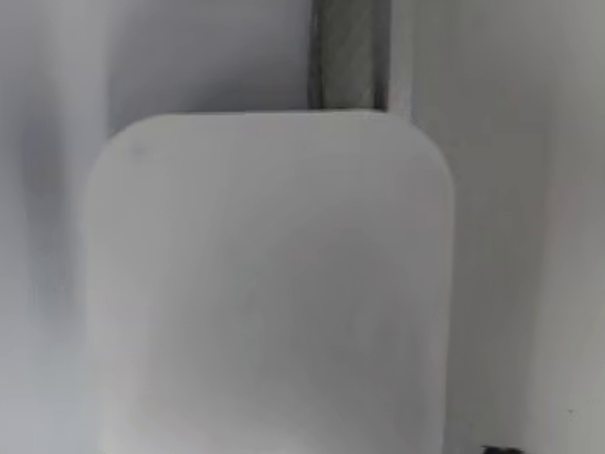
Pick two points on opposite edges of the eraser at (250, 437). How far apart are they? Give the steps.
Actual size ≈ 6.1 cm
Edge pixels: (101, 437), (443, 437)
Size in the image = 443 - 101 = 342 px
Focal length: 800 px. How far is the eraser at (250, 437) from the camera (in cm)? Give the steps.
Distance = focal length * actual size / size in the image = 800 * 6.1 / 342 = 14.3 cm
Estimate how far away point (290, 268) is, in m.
0.14
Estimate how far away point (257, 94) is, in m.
0.16
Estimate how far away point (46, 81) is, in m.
0.16
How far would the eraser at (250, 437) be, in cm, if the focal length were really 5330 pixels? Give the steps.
Distance = focal length * actual size / size in the image = 5330 * 6.1 / 342 = 95.1 cm
